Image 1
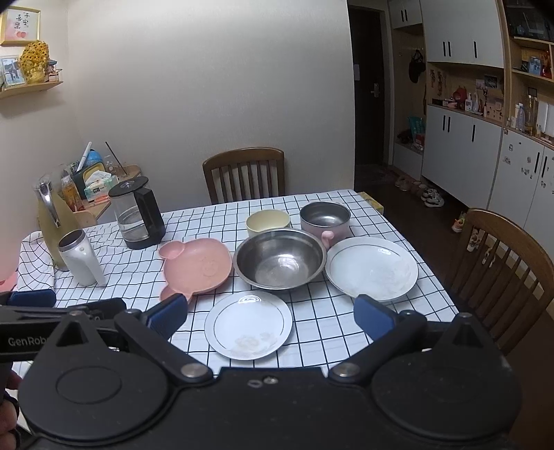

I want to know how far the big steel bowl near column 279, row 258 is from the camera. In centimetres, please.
58.9 centimetres
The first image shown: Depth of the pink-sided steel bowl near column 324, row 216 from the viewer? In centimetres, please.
66.2 centimetres
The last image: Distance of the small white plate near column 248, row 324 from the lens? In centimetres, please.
44.1 centimetres
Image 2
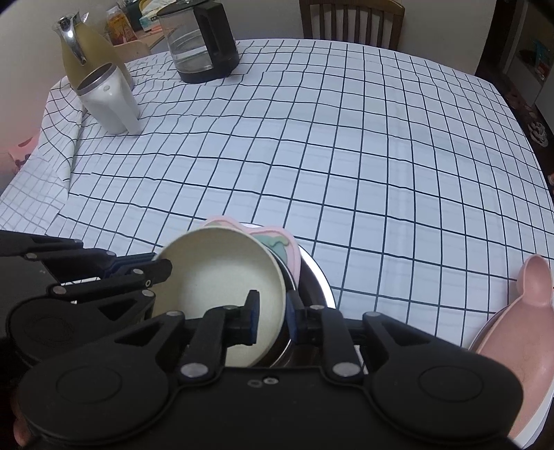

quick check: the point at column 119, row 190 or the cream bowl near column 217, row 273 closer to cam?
the cream bowl near column 217, row 273
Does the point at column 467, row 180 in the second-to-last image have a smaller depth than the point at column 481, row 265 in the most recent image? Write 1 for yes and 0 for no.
0
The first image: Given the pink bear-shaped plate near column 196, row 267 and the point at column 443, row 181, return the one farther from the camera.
the point at column 443, row 181
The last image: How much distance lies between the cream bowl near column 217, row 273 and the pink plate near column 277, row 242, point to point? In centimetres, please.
5.5 centimetres
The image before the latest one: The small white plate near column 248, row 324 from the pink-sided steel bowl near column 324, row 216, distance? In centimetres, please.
35.3 centimetres
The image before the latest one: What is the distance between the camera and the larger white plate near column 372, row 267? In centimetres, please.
52.5 centimetres
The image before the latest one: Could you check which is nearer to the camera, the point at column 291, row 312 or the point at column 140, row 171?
the point at column 291, row 312
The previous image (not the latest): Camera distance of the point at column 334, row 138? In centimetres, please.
141.8 centimetres
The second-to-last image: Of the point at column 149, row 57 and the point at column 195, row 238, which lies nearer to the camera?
the point at column 195, row 238
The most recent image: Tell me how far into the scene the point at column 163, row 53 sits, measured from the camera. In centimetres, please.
56.9 centimetres
